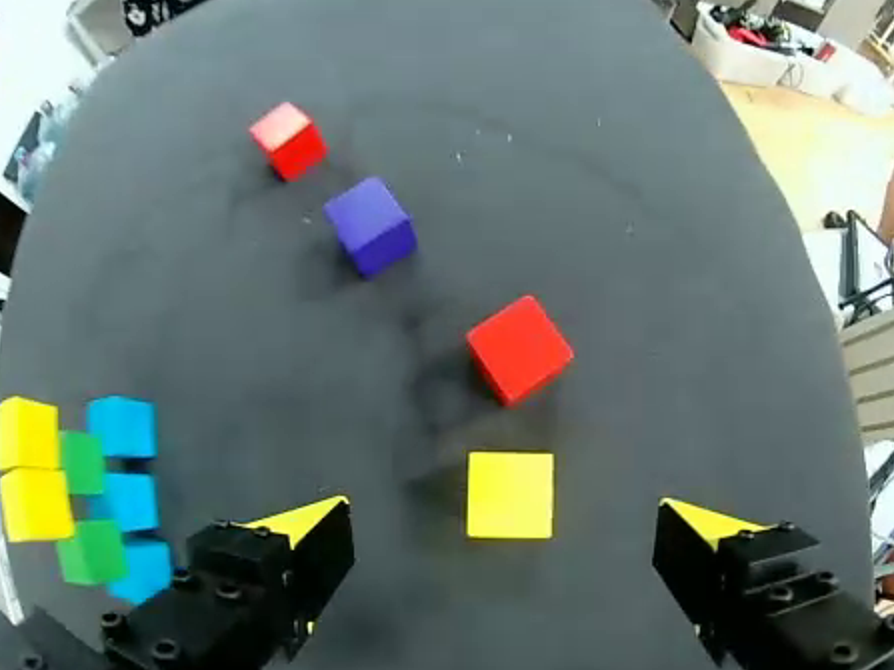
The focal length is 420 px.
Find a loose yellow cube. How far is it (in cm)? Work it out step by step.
Position in the image: (509, 497)
Edges: (467, 496), (555, 496)
Apparent span = 555 − 467 = 88 px
Actual span ≈ 3.1 cm
Distance from the camera = focal length × actual span / apparent span = 420 × 3.1 / 88 = 14.8 cm
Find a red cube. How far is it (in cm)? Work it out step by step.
Position in the image: (521, 349)
Edges: (481, 375), (554, 326)
Apparent span = √((554 − 481)² + (375 − 326)²) = 88 px
Actual span ≈ 3.3 cm
Distance from the camera = focal length × actual span / apparent span = 420 × 3.3 / 88 = 15.8 cm
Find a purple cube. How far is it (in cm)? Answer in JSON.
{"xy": [369, 229], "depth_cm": 16.6}
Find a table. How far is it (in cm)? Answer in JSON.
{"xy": [685, 225], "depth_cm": 20.6}
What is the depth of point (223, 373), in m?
0.180
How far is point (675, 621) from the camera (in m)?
0.155
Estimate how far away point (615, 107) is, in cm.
22.7
